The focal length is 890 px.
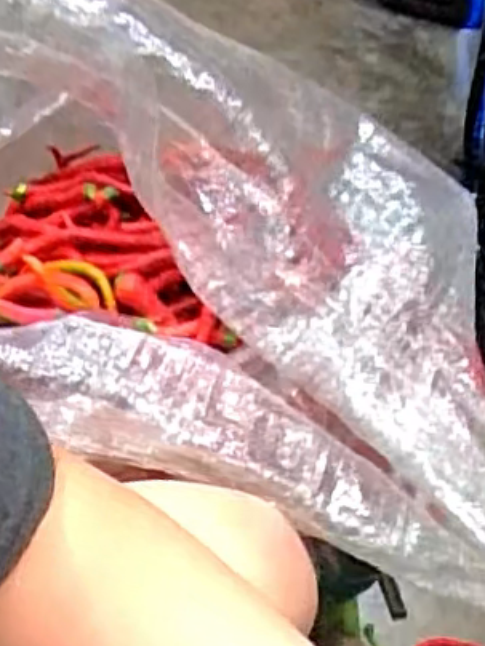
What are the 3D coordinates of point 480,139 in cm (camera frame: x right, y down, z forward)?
(27.0, -20.7, 104.2)

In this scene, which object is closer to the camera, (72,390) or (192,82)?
(72,390)

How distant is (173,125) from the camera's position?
549 millimetres

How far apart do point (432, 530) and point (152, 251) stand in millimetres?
232

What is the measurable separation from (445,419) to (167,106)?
0.249m

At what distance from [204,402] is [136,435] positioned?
3.9 centimetres

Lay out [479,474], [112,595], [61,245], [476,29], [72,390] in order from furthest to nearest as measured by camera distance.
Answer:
1. [476,29]
2. [61,245]
3. [479,474]
4. [72,390]
5. [112,595]

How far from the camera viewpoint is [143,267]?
1.812 ft

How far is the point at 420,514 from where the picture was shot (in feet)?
1.553

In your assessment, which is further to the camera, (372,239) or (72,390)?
(372,239)

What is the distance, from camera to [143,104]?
21.01 inches

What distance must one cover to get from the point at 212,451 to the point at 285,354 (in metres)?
0.097

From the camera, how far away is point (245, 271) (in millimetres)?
531

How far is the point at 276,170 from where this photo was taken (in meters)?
0.544

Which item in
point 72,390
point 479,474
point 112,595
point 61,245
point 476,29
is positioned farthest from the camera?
point 476,29

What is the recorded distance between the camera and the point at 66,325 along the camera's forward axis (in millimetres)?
453

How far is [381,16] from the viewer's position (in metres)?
1.696

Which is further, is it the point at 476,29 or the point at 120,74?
the point at 476,29

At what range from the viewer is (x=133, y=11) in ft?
1.785

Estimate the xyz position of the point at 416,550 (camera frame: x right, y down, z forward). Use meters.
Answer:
(0.088, 0.116, 0.452)

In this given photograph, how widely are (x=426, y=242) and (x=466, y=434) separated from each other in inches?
5.11

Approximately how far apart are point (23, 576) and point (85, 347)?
0.178 m

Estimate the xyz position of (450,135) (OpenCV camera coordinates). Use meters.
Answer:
(0.339, -0.306, 1.500)
